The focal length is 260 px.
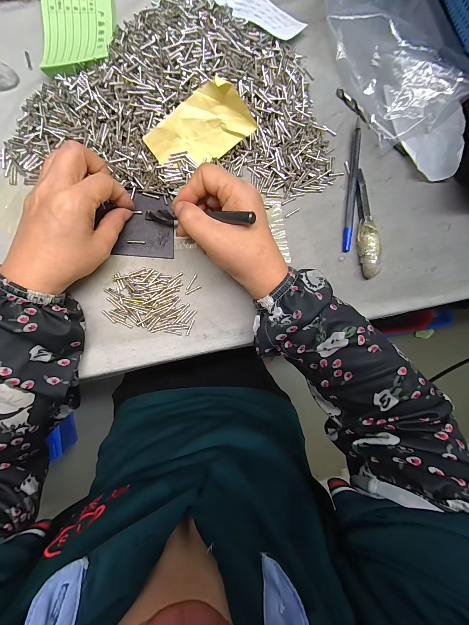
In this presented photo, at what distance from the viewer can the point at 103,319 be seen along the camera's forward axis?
25.4 centimetres

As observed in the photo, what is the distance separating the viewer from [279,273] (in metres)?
0.21

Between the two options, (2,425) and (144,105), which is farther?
(144,105)

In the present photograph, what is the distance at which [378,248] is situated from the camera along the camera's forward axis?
260 millimetres

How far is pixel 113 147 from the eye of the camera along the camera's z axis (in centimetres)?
25.0

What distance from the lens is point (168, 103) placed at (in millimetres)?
244

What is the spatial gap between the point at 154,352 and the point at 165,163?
0.19 metres

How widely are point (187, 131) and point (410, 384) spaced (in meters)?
0.30

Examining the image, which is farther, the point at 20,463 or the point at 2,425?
the point at 20,463

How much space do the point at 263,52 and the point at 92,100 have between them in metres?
0.17

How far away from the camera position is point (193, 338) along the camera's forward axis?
259 mm

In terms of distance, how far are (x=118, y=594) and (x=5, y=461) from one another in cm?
14.8

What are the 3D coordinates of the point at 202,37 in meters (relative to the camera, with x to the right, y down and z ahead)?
(-0.030, -0.257, 0.241)

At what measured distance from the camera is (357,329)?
8.59 inches

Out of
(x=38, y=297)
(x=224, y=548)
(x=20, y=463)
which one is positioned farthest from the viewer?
(x=20, y=463)

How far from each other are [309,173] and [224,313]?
0.557 ft

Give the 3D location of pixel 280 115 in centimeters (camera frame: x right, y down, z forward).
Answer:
(4.6, -19.7, 25.7)

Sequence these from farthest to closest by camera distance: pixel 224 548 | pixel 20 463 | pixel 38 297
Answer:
pixel 20 463 > pixel 38 297 > pixel 224 548

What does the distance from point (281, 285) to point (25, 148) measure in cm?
27.9

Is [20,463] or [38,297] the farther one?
[20,463]

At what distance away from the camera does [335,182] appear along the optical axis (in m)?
0.28

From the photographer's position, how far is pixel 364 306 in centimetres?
27.2

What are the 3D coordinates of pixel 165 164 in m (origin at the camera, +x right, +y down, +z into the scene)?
(-0.069, -0.146, 0.255)
